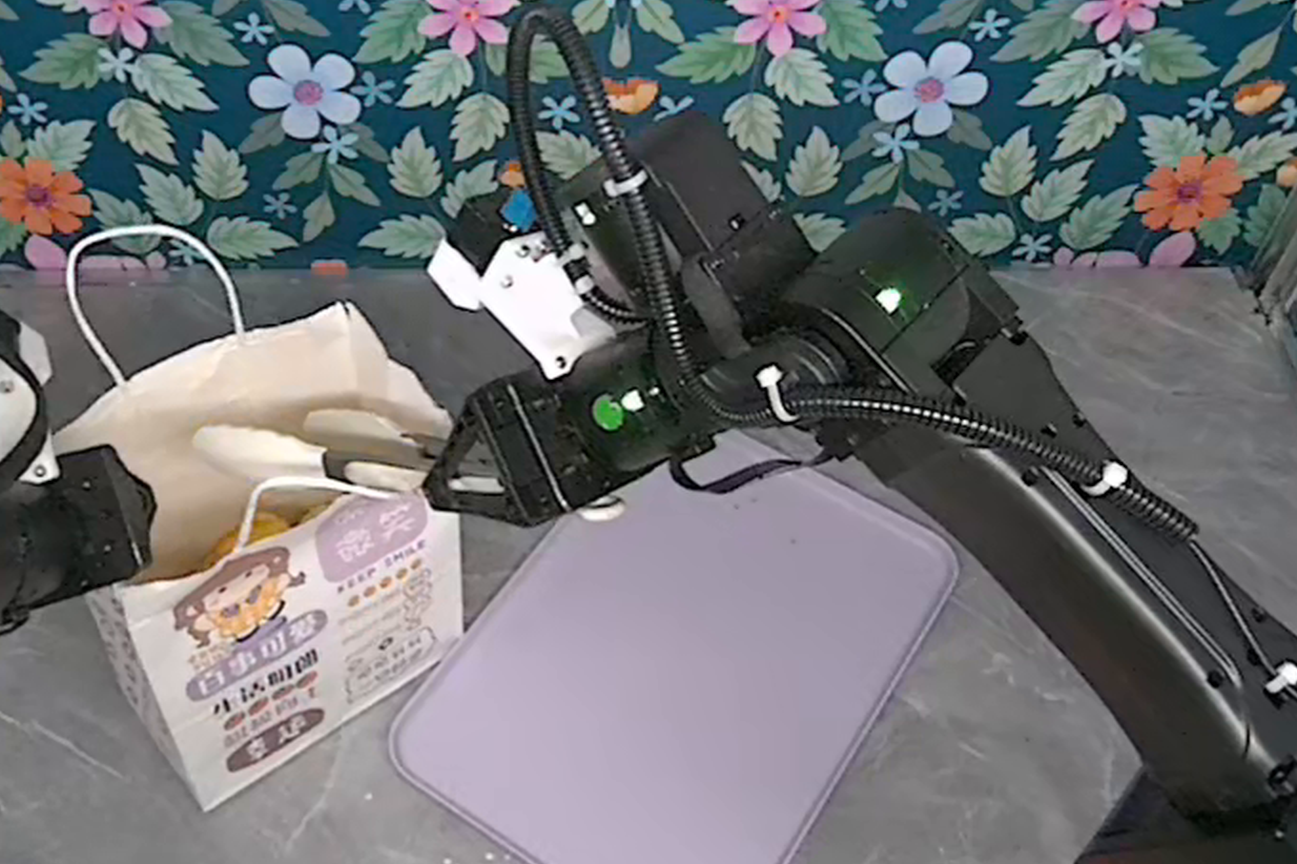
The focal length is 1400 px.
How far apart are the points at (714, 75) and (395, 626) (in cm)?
51.3
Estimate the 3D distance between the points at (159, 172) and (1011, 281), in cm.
75.0
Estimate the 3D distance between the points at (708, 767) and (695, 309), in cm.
49.7
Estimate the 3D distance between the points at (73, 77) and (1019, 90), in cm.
75.5
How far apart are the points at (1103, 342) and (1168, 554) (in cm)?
75.1
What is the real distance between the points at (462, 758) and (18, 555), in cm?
42.2
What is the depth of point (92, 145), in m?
1.17
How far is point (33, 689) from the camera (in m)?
1.00
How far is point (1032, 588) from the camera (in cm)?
50.5
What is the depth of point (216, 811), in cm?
92.3
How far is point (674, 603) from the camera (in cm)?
101.4
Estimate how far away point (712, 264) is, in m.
0.53
